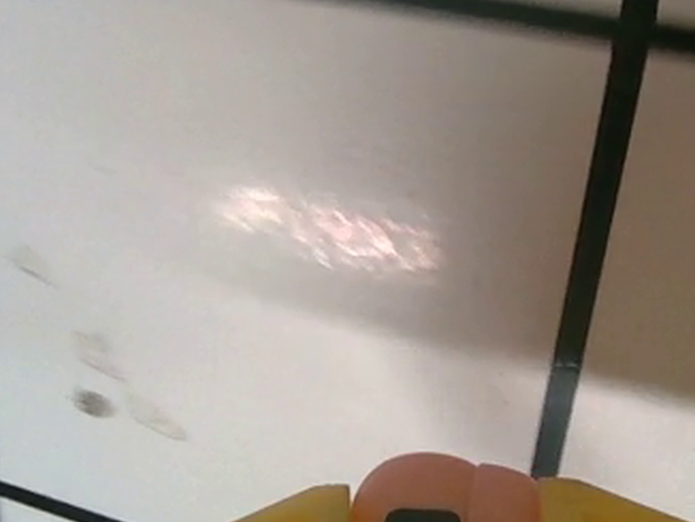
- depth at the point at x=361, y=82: 10 cm.
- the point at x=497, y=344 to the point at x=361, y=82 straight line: 4 cm.
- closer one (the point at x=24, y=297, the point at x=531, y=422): The point at x=531, y=422.
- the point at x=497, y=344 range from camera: 11 cm.
